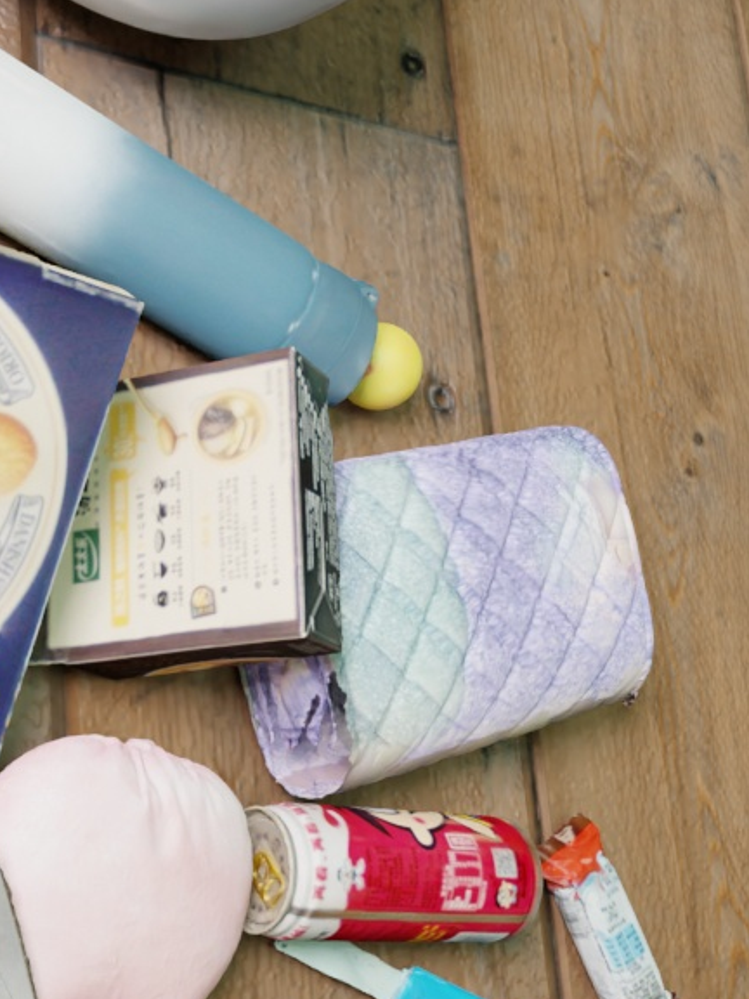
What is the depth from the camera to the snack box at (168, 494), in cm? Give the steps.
Edges: (187, 367), (187, 668)
Physical size parallel to the image plane ≈ 11.8 cm
Size in pixels = 668 - 367 = 301 px
Focal length ≈ 1590 px
Depth = focal length × physical size / size in pixels = 1590 × 11.8 / 301 = 62.3 cm
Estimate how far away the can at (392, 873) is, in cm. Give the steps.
Edges: (251, 871), (540, 875)
Physical size parallel to the image plane ≈ 11.8 cm
Size in pixels = √((540 - 251)² + (875 - 871)²) = 289 px
Depth = focal length × physical size / size in pixels = 1590 × 11.8 / 289 = 64.9 cm
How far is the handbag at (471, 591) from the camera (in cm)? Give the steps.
Edges: (239, 672), (638, 549)
Physical size parallel to the image plane ≈ 18.3 cm
Size in pixels = √((638 - 239)² + (672 - 549)²) = 418 px
Depth = focal length × physical size / size in pixels = 1590 × 18.3 / 418 = 69.6 cm
